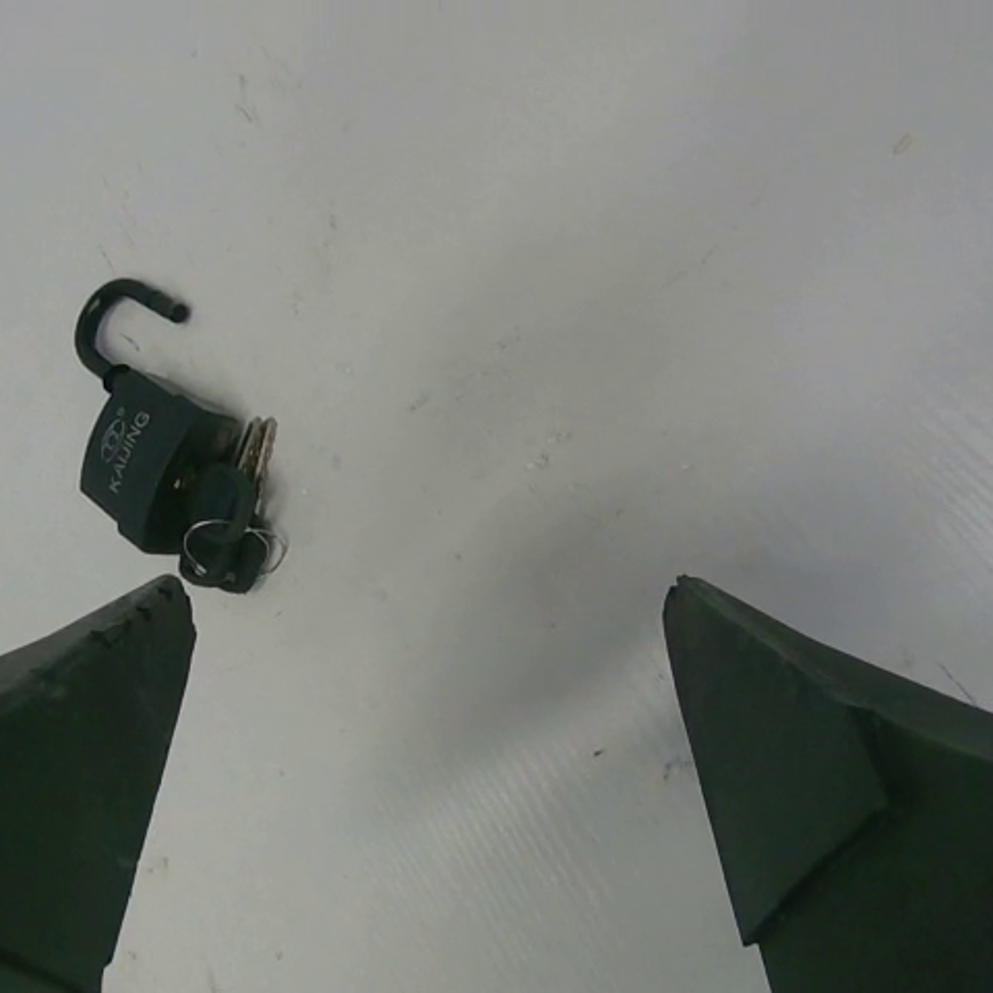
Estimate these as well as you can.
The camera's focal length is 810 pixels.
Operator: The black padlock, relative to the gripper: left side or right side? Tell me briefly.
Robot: Left, judging by the image.
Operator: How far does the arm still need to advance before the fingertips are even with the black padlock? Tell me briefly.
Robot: I'd say 10.1cm.
